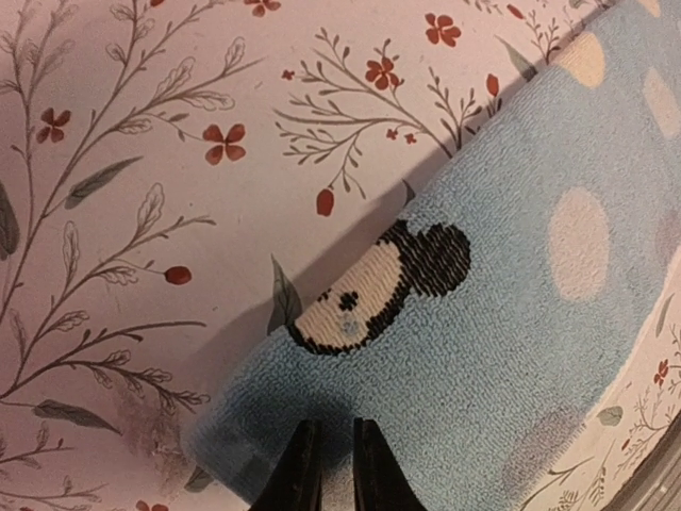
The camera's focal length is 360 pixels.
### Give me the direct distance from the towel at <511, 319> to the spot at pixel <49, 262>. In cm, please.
15.4 cm

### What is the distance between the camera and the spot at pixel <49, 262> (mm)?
91 mm

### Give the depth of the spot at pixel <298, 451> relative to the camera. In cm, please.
7.3 cm

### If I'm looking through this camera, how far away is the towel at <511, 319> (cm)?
11.3 cm

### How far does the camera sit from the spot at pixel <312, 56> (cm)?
10.9 cm

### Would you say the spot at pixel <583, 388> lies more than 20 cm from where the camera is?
no

